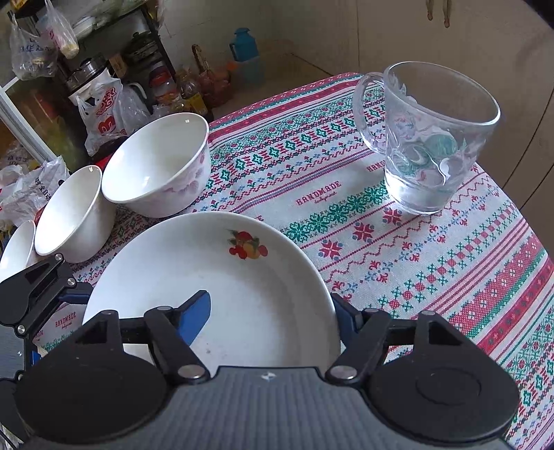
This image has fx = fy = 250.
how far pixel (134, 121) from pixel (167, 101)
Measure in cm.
24.3 cm

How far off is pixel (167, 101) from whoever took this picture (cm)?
113.5 cm

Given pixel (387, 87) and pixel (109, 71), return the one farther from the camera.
pixel (109, 71)

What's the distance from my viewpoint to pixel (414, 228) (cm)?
17.3 cm

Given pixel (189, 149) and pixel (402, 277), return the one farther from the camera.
pixel (189, 149)

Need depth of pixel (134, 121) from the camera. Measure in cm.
99.0 cm

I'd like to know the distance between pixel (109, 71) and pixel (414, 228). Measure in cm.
146.4 cm

